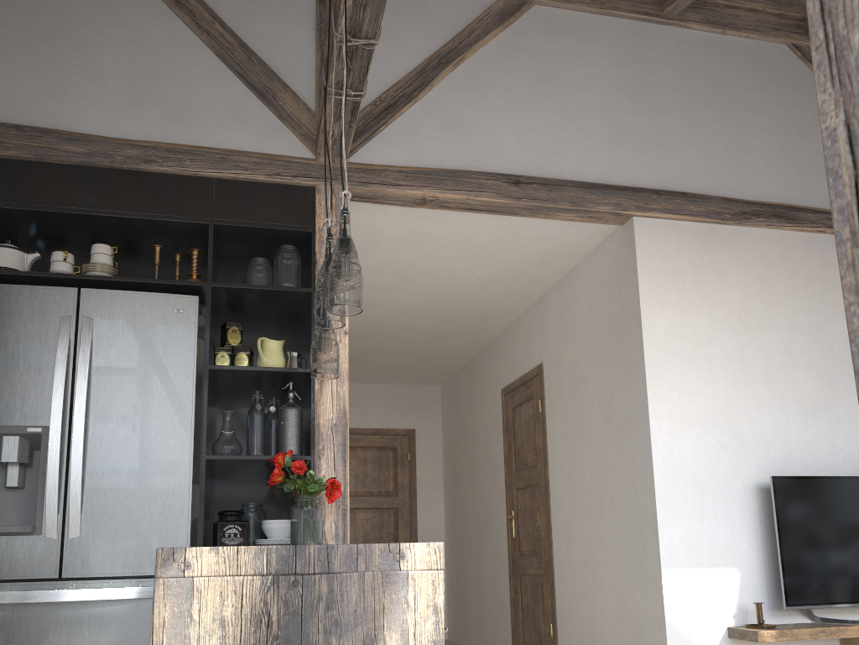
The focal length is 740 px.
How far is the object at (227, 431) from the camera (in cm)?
329.3
